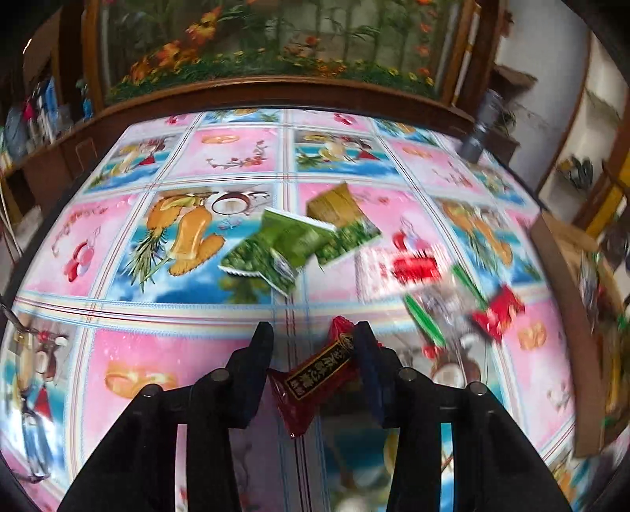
1. Which sits in front relative to the camera, the spot at column 264, row 458 or the spot at column 267, row 71?
Going with the spot at column 264, row 458.
2. How far is the spot at column 297, row 354 from me, looking through this camera?
Estimated at 4.8 inches.
3. Between the spot at column 267, row 71 and the spot at column 354, row 89, how far is it?
I get 16.0 inches.
4. Estimate the true distance between the spot at column 377, row 206 and the spot at column 123, row 361.
Straight line: 9.2 inches.
5. Determine whether the spot at column 123, row 361 or the spot at column 377, row 206 is closer to the camera.
Should be the spot at column 123, row 361.
6. I want the one farther from the camera, the spot at column 372, row 269 or the spot at column 354, row 89.
The spot at column 354, row 89.
